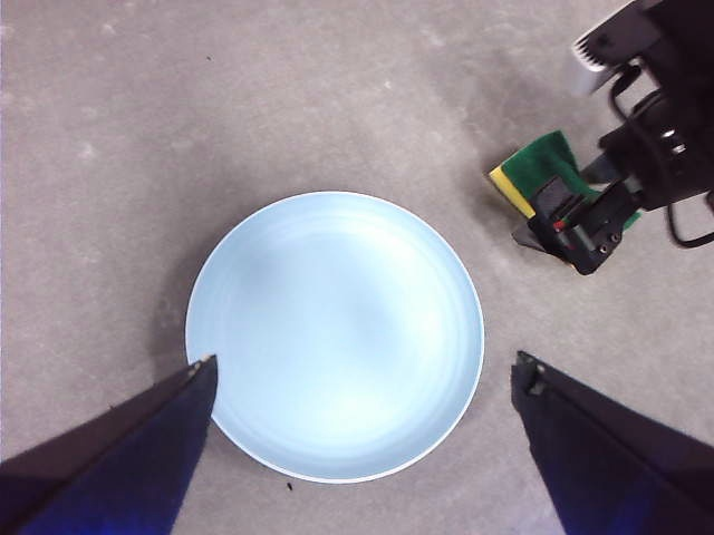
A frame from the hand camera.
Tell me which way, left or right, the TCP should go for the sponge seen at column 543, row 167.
right
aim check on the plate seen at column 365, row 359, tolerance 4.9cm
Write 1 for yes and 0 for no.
0
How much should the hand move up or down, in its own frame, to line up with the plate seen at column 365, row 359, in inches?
4.5 down
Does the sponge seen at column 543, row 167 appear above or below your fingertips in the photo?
above
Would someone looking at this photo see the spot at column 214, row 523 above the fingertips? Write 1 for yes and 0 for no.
0
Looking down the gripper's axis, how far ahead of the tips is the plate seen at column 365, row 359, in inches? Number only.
7.9
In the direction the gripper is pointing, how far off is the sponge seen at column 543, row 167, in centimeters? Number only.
29.3
